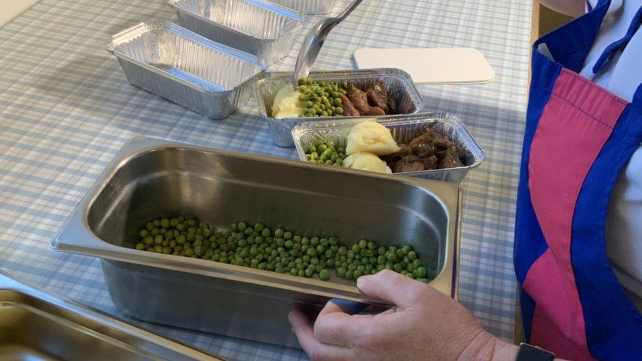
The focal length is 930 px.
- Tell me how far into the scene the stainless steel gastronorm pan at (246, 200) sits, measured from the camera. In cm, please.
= 83.5
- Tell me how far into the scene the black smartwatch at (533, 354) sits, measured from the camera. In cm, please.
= 64.3
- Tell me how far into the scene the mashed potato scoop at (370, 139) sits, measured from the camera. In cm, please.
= 87.7
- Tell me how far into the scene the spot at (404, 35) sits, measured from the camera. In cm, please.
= 117.2
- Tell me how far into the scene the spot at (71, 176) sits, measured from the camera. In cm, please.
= 88.1
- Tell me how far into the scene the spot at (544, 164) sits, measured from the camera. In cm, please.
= 73.3
